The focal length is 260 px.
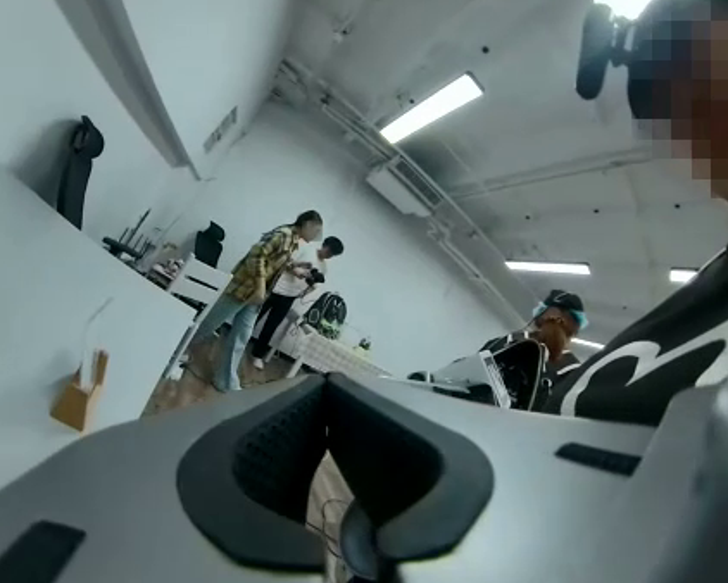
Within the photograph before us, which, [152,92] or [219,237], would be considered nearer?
[152,92]

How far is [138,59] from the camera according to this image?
1.885 ft

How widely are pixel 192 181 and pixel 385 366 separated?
376.3 cm

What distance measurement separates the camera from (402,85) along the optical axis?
203.8cm

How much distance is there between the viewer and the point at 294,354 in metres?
3.28

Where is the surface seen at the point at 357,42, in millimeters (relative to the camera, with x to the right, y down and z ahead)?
(26, -2174, 1694)

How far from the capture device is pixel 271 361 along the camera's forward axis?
2.99m

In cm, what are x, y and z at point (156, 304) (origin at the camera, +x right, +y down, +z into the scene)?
(-62.3, 5.7, 64.5)

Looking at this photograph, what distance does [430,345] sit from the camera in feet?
14.86

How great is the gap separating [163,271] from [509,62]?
3309mm

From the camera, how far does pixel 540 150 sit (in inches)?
82.72

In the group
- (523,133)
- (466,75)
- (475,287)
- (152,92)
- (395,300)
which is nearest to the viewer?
(152,92)

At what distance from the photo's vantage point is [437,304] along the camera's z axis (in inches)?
175.25

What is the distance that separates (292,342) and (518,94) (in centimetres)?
352.2

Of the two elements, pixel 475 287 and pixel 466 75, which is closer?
pixel 466 75

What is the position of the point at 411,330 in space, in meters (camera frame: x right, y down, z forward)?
(0.772, 0.635, 4.281)

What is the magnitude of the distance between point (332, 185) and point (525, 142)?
7.530 ft

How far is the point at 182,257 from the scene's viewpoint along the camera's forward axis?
251.7cm

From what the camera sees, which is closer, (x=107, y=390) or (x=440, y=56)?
(x=107, y=390)

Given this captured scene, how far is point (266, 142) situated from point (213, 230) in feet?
4.30

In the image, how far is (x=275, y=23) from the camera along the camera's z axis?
1.25 meters

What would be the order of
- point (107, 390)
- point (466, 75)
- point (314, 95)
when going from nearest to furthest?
point (107, 390)
point (466, 75)
point (314, 95)

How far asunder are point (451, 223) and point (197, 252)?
335.3 centimetres
